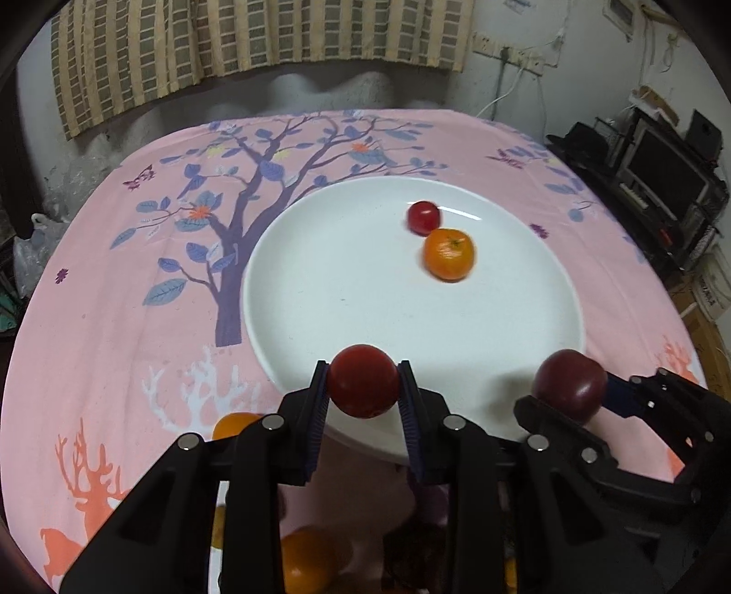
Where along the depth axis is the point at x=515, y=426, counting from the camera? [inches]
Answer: ~5.4 in
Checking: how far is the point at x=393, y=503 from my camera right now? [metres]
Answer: ~0.127 m
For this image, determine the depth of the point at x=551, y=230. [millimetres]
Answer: ~286 mm
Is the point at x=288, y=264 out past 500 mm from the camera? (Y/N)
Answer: N
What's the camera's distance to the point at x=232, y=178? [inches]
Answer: ~12.2 in
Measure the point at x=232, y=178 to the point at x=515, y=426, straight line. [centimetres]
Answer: ~38.8 cm
